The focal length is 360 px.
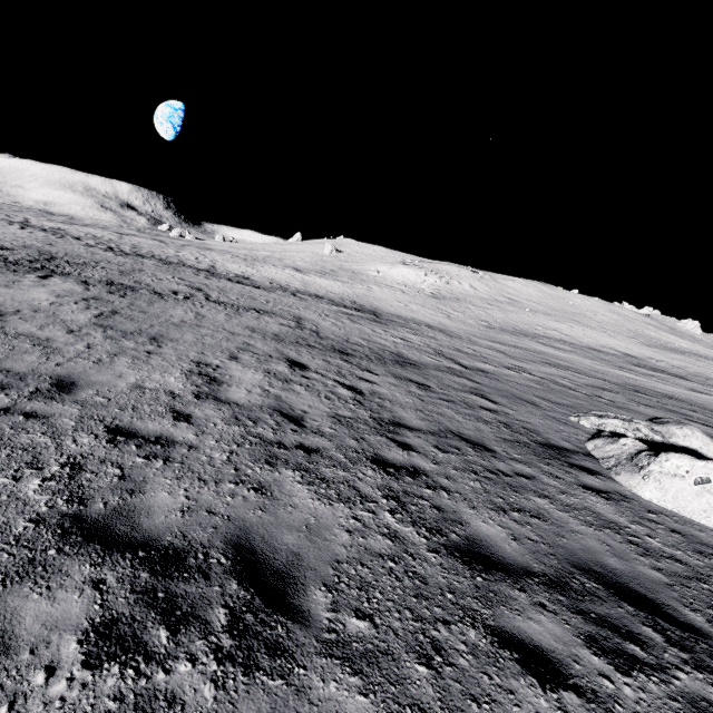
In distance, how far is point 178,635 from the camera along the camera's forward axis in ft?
8.64

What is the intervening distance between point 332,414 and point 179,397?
123 inches

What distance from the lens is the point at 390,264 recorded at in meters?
60.8

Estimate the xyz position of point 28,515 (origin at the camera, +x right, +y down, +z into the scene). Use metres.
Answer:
(-3.24, 1.57, 3.52)

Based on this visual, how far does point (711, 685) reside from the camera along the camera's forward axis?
10.0 feet

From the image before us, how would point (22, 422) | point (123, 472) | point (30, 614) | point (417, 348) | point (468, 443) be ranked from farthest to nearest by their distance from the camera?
point (417, 348) > point (468, 443) > point (22, 422) > point (123, 472) > point (30, 614)

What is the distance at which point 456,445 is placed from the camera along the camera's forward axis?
760cm

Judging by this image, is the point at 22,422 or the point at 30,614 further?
the point at 22,422

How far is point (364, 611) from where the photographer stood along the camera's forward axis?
3.15 metres

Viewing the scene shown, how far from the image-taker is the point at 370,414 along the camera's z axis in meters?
8.33

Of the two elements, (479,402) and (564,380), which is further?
(564,380)

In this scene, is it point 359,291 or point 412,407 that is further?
point 359,291

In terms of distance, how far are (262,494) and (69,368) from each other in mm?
5703

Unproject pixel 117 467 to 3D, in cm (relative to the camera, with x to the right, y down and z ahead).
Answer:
(-305, 141, 454)

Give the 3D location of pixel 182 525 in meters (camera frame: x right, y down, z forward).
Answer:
(-1.85, 1.79, 3.79)

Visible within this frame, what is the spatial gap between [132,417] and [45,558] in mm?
3116

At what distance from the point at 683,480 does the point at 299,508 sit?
7.07 m

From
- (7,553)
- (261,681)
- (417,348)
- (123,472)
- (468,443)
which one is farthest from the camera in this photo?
(417,348)

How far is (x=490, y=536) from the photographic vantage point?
4664mm

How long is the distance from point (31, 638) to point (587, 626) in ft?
15.2

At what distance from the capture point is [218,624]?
9.11 ft

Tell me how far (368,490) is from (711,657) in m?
3.76

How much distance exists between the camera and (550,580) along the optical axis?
402 centimetres
